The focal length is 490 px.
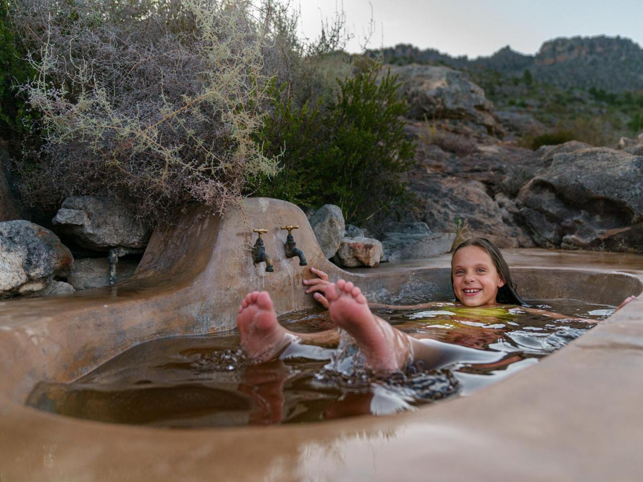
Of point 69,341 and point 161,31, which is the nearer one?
point 69,341

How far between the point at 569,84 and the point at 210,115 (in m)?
30.8

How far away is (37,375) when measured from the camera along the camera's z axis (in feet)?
5.81

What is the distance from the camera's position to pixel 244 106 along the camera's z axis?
352 centimetres

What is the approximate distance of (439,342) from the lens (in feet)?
6.65

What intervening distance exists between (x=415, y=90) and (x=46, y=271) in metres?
12.0

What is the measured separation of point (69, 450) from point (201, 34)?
12.7ft

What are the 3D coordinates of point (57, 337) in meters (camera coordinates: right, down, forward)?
(-1.06, 0.39, 2.00)

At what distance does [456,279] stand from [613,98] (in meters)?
26.6

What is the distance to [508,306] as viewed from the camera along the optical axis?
3279 mm

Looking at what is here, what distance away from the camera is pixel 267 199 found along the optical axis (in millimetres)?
3565

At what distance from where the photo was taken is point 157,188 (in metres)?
3.30

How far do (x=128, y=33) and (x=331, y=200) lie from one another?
9.15ft

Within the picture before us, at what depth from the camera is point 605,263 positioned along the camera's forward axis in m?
4.49

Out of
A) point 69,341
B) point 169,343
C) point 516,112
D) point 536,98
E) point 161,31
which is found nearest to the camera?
point 69,341

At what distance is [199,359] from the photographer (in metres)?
2.15

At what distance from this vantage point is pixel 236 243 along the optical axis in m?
3.28

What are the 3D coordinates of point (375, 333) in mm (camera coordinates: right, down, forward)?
(184, 317, 1666)

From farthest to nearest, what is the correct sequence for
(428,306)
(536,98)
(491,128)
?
(536,98)
(491,128)
(428,306)

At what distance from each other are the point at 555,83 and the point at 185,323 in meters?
31.3

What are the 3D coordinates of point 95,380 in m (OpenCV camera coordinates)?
(-0.88, 0.55, 1.94)

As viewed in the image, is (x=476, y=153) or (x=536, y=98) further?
(x=536, y=98)

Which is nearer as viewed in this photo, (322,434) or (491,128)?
(322,434)
